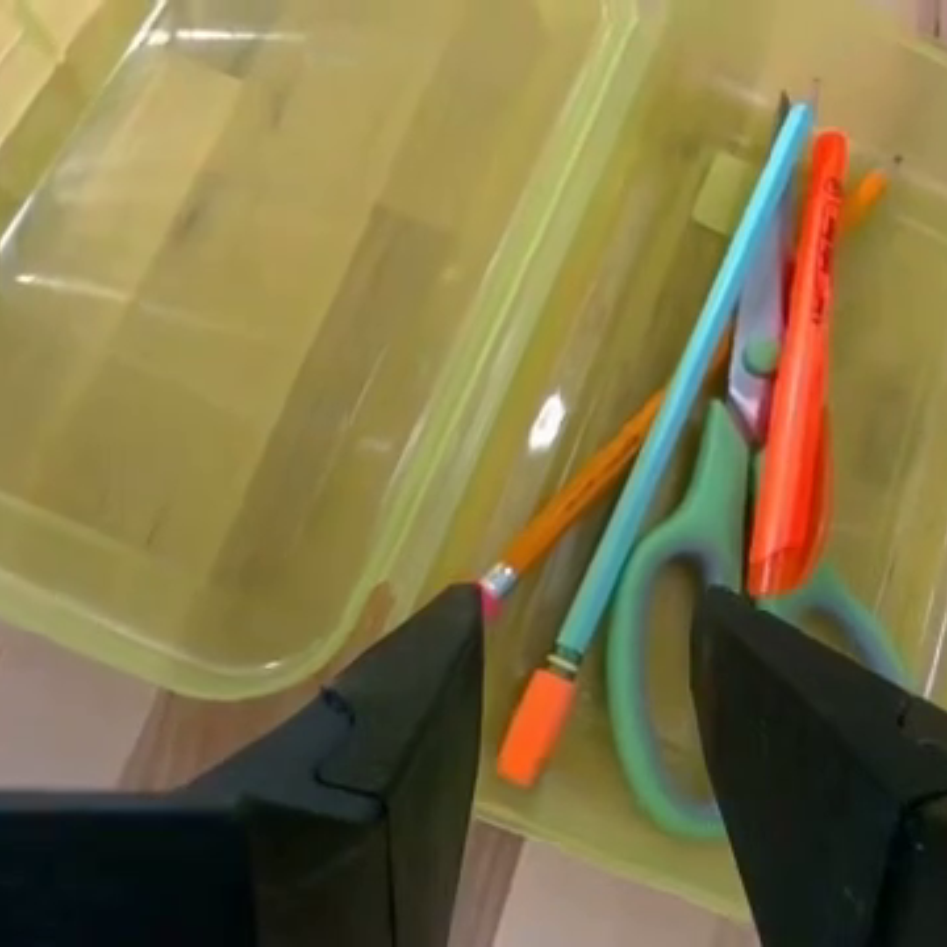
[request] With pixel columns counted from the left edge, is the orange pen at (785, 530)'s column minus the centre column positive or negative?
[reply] Positive
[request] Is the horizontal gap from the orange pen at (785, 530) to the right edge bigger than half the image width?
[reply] No
